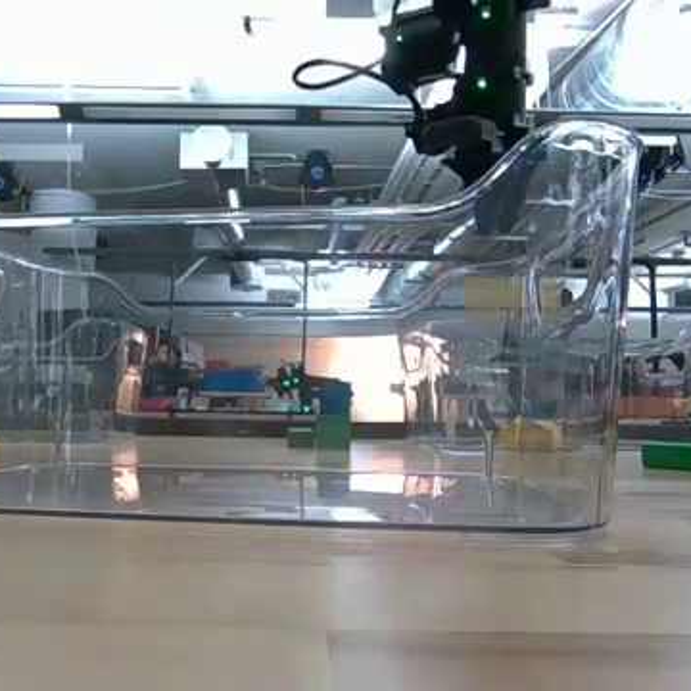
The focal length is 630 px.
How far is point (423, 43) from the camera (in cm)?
59.2
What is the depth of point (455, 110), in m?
0.588
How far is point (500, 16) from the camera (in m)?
0.555
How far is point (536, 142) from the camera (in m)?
0.652
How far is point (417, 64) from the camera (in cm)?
60.5
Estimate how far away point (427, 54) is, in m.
0.595
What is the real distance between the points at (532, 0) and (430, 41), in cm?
9.1
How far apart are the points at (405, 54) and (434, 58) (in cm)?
2.8
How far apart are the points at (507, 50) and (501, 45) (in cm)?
0.7
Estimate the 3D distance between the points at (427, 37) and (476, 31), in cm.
4.7
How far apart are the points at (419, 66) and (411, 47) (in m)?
0.019
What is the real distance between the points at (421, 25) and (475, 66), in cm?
6.9
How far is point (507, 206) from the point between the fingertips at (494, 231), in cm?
3.3
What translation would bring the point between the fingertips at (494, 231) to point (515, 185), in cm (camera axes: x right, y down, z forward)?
2.2, -4.6, 0.4
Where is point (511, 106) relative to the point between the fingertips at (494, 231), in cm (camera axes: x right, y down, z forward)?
0.1, -10.5, -4.4
